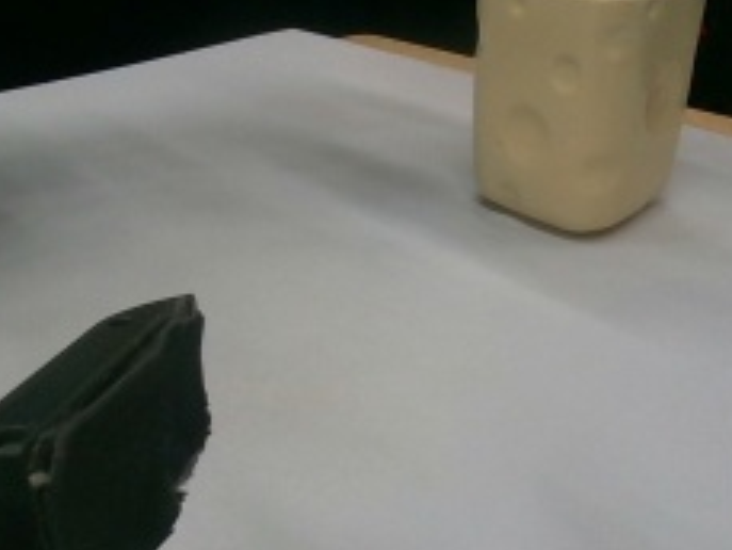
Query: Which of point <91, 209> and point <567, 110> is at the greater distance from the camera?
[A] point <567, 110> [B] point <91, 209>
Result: B
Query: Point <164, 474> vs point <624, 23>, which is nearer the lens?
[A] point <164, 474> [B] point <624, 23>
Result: A
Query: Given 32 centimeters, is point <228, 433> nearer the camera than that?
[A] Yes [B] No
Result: A
